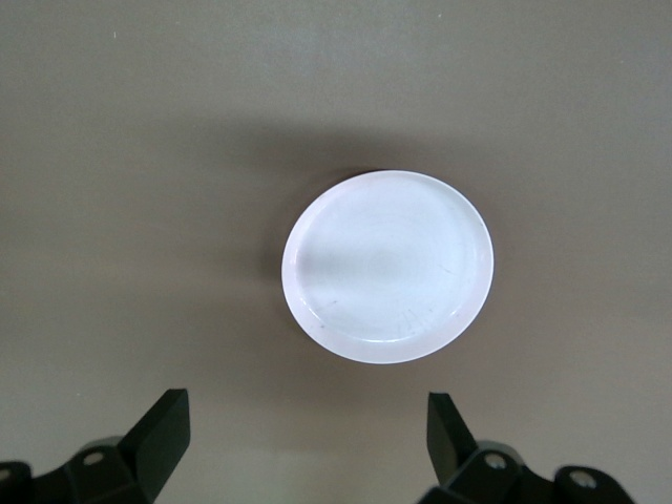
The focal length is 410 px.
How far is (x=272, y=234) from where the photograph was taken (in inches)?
14.12

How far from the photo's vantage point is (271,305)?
1.261ft

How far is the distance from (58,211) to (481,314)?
0.39m

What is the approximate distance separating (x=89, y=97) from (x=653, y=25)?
433 mm

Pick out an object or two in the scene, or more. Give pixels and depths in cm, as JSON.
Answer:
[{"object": "pink plate", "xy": [389, 268], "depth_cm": 37.0}]

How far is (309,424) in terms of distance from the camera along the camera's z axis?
0.44 meters

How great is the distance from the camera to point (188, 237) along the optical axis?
358 mm

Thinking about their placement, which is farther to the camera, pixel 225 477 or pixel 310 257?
pixel 225 477

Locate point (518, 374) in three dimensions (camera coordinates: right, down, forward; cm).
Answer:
(18.6, 12.5, 41.8)

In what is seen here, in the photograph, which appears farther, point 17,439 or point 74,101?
point 17,439

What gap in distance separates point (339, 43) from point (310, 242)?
158 mm

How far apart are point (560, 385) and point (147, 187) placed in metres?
0.45

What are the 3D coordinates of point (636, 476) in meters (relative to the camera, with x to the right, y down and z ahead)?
(0.349, 0.260, 0.472)

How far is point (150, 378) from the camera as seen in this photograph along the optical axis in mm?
414

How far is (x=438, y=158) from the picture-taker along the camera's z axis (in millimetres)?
336

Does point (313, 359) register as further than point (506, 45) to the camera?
Yes

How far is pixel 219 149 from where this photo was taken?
1.086 feet

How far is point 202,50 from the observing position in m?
0.30
